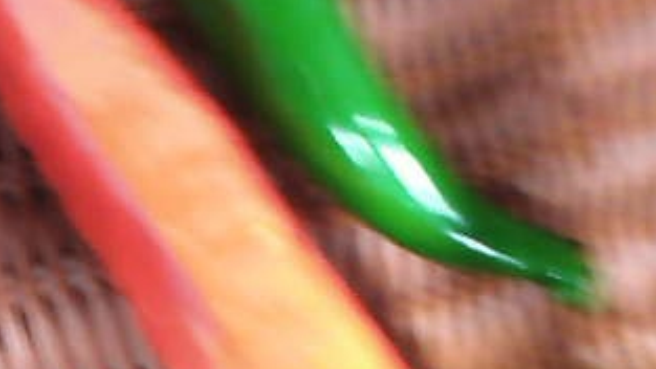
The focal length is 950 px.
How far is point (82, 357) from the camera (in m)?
0.18
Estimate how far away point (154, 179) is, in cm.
15.3
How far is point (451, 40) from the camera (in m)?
0.20
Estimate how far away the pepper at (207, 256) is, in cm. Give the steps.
True size ≈ 3.1 cm
Opposite edges: (132, 306), (286, 205)
Size in pixels = √((286 - 132)² + (306 - 205)²) = 184 px
Distance from the camera = focal length · true size / size in pixels = 950 · 3.1 / 184 = 16.0 cm
